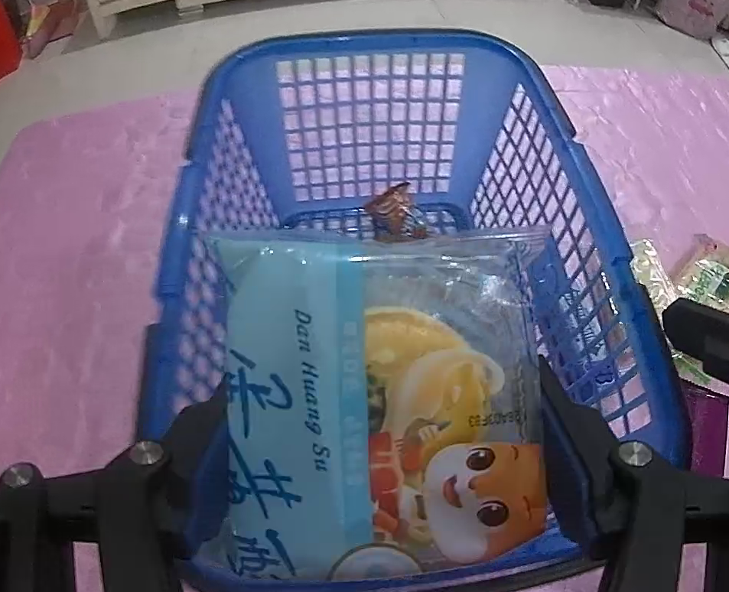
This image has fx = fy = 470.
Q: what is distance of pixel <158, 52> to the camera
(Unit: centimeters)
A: Somewhere near 119.0 cm.
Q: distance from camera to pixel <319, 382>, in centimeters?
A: The depth is 9.7 cm.
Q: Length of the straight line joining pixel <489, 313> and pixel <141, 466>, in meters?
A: It comes to 0.079 m.
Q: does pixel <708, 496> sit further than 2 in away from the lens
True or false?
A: true
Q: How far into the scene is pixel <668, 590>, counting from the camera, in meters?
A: Roughly 0.045 m.
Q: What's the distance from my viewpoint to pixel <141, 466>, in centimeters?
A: About 7.5 cm from the camera.
